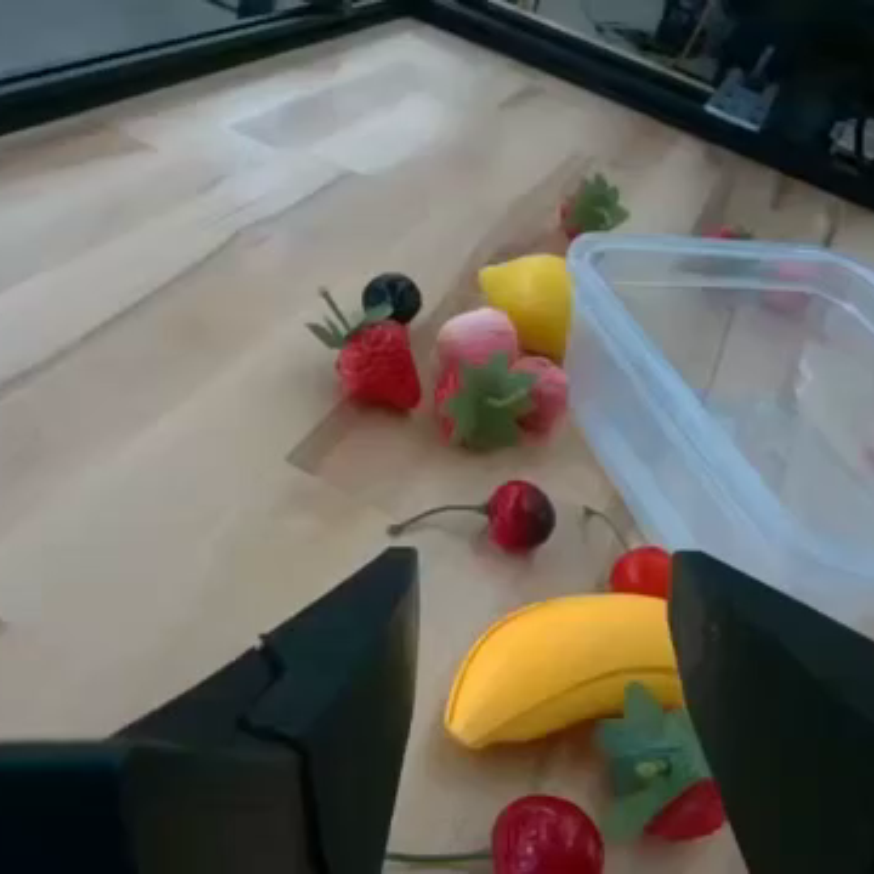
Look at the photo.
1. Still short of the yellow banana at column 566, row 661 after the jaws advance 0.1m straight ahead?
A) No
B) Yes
A)
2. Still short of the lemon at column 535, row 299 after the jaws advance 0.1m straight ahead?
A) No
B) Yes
B)
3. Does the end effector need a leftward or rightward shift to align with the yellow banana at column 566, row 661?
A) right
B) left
A)
